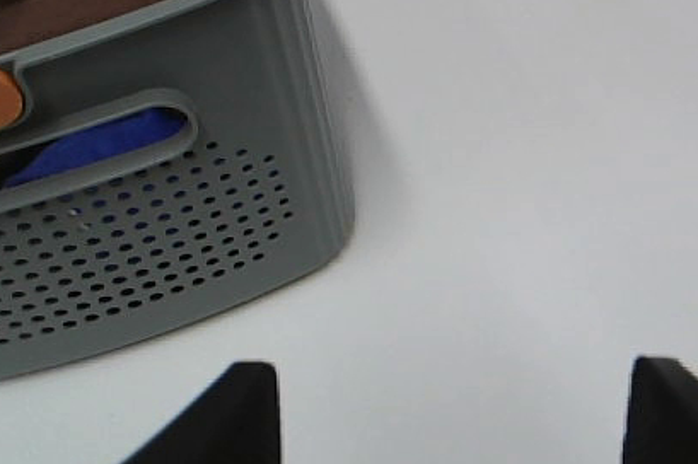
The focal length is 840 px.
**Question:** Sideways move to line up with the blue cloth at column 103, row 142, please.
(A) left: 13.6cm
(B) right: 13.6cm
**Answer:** A

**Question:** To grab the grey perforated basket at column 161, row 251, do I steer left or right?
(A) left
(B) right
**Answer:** A

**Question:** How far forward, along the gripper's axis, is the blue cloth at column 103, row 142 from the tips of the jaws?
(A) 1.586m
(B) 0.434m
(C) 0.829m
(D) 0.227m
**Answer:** D

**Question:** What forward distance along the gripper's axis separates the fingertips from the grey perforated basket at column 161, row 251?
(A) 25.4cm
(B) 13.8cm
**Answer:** A

